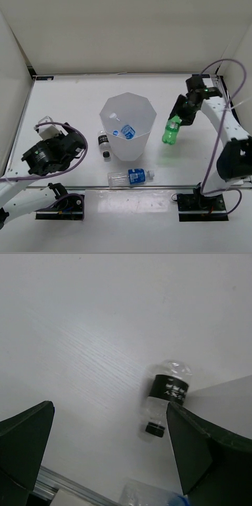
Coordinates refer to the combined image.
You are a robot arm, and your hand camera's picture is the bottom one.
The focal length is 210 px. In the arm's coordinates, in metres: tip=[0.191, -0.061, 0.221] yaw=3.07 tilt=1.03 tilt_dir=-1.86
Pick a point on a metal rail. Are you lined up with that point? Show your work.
Metal rail: pixel (73, 485)
Spot straight below the gripper: (72, 404)
Gap right in the picture: about 0.005 m
Gap up in the picture: about -0.134 m
Picture right, in the arm's axes = (cos(yaw), sin(yaw)) = (cos(3.07), sin(3.07)) = (-0.997, 0.072)
Picture up, in the arm's axes = (-sin(yaw), cos(yaw)) = (-0.072, -0.997)
Move = gap right * picture right + gap up * picture up = 0.005 * (-0.997, 0.072) + (-0.134) * (-0.072, -0.997) = (0.005, 0.134) m
New position = tip + move = (0.191, -0.061) + (0.005, 0.134) = (0.196, 0.073) m
Length of the move = sqrt(0.005^2 + 0.134^2) = 0.134 m
Lined up (within 0.02 m)? 0.134 >= 0.02, so no
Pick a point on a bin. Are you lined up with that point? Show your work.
Bin: pixel (149, 497)
Spot straight below the gripper: (72, 404)
Gap right in the picture: about 0.140 m
Gap up in the picture: about -0.166 m
Picture right, in the arm's axes = (cos(yaw), sin(yaw)) = (cos(3.07), sin(3.07)) = (-0.997, 0.072)
Picture up, in the arm's axes = (-sin(yaw), cos(yaw)) = (-0.072, -0.997)
Move = gap right * picture right + gap up * picture up = 0.140 * (-0.997, 0.072) + (-0.166) * (-0.072, -0.997) = (-0.128, 0.176) m
New position = tip + move = (0.191, -0.061) + (-0.128, 0.176) = (0.063, 0.115) m
Length of the move = sqrt((-0.128)^2 + 0.176^2) = 0.218 m
Lined up (within 0.02 m)? 0.218 >= 0.02, so no
